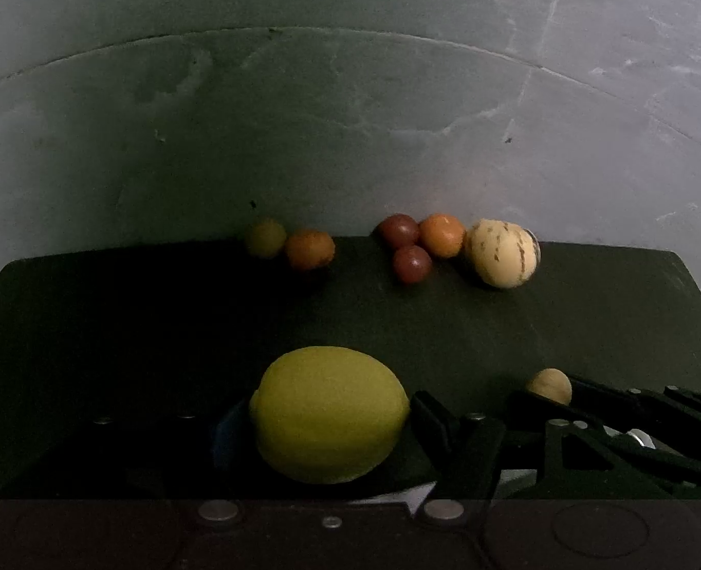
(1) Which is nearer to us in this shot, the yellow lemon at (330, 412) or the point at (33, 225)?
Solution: Pretty sure it's the yellow lemon at (330, 412).
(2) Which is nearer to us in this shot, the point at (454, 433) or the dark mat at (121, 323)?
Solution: Pretty sure it's the point at (454, 433).
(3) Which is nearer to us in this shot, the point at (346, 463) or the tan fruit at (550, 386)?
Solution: Pretty sure it's the point at (346, 463).
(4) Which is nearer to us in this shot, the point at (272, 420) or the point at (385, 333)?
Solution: Pretty sure it's the point at (272, 420).
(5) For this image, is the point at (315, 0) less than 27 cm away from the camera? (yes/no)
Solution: yes
